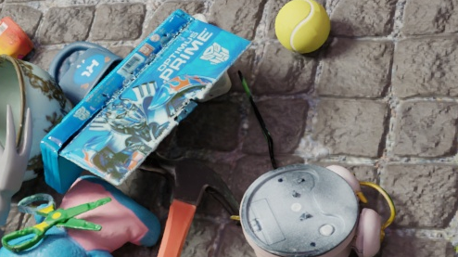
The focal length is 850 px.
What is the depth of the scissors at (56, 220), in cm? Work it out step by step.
Edges: (2, 244), (110, 199)
Real size across the line of sight ≈ 12.6 cm
Size in pixels = sqrt((110 - 2)^2 + (244 - 199)^2) = 117 px
Distance from the camera = focal length * real size / size in pixels = 850 * 12.6 / 117 = 91.5 cm
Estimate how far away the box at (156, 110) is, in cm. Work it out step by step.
Edges: (54, 190), (217, 26)
Real size across the line of sight ≈ 25.8 cm
Size in pixels = sqrt((217 - 54)^2 + (190 - 26)^2) = 231 px
Distance from the camera = focal length * real size / size in pixels = 850 * 25.8 / 231 = 94.9 cm
